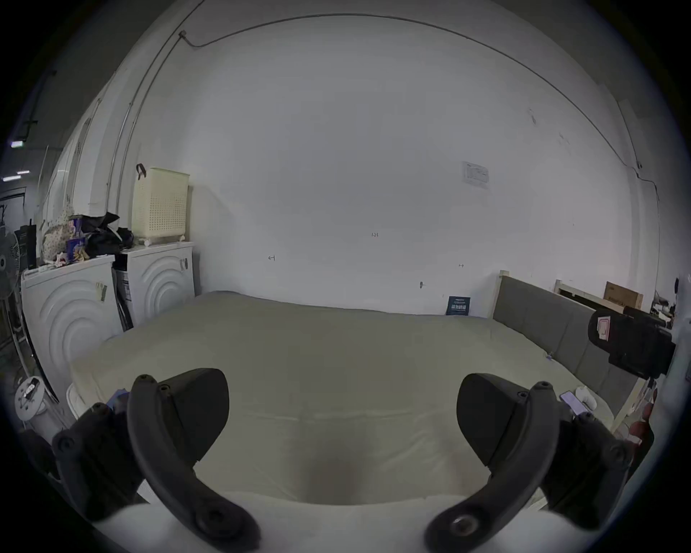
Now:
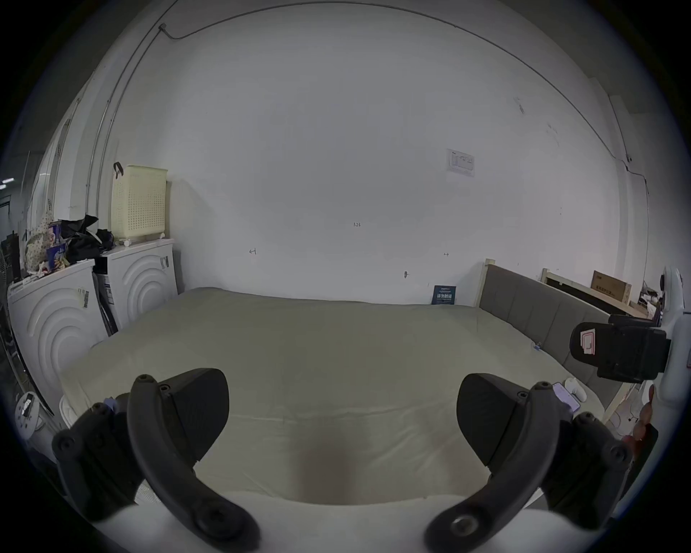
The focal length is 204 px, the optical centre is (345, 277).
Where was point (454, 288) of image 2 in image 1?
[468, 299]
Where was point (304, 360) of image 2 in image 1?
[320, 363]
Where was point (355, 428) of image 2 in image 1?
[368, 430]
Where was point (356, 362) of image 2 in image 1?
[371, 367]
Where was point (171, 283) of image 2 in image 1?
[189, 285]
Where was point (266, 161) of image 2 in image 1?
[286, 171]
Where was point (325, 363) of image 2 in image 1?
[340, 368]
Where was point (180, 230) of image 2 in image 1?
[200, 234]
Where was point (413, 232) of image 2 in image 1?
[428, 242]
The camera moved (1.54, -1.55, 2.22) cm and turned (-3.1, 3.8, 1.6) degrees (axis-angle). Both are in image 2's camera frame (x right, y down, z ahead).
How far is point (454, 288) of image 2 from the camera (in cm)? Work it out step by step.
Same point in image 1: (468, 299)
Lens distortion: too large to triangulate
Depth by eye: about 128.5 cm
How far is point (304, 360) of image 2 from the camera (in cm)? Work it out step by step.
Same point in image 1: (320, 363)
Lens distortion: small
Corrected for the turn = (320, 363) rotated by (3.1, -3.8, -1.6) degrees = (309, 352)
Shift in y = 352 - 360 = -8 px, too small to triangulate
Depth by eye: about 64.8 cm
